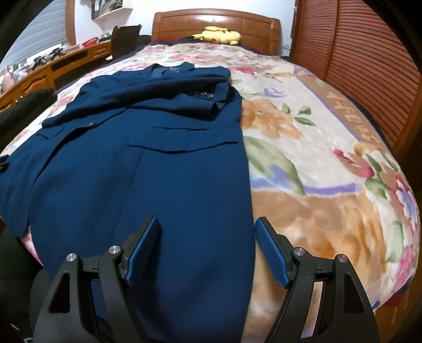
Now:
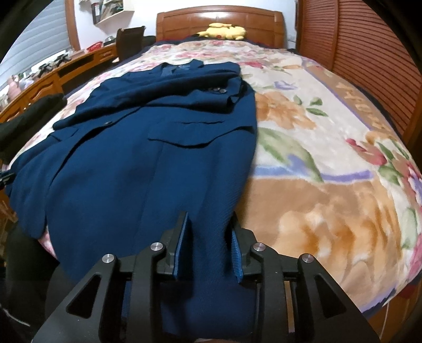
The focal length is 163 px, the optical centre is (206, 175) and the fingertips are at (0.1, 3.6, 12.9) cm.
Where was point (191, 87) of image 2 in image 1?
[177, 90]
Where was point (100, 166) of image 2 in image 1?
[79, 168]
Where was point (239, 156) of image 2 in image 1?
[218, 165]
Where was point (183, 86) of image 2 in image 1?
[169, 90]
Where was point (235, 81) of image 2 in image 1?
[223, 86]
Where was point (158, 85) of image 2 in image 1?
[145, 86]
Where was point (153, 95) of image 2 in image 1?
[140, 96]
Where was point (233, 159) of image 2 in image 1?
[211, 168]
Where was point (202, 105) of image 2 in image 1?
[187, 111]
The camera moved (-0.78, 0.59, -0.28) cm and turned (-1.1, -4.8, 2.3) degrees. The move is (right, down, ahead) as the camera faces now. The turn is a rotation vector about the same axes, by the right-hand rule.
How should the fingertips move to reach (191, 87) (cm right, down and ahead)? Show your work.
Same point in image 1: (177, 90)
Lens distortion: too large to triangulate
Depth ≈ 27.9 cm
Right of the camera ≈ -2.8 cm
Down from the camera ≈ -16.8 cm
From the fingertips = (right, down, depth) - fingertips = (-2.8, -16.8, 27.9) - (0.1, 3.6, 12.9) = (-2.9, -20.4, 15.0) cm
Would closing now pinch that exact spot? no
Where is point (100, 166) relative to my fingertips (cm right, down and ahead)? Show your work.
Same point in image 1: (79, 168)
Lens distortion: too large to triangulate
Depth ≈ 14.3 cm
Right of the camera ≈ -11.0 cm
Down from the camera ≈ -0.9 cm
From the fingertips = (right, down, depth) - fingertips = (-11.0, -0.9, 14.3) - (0.1, 3.6, 12.9) = (-11.1, -4.5, 1.4) cm
Would closing now pinch that exact spot? no
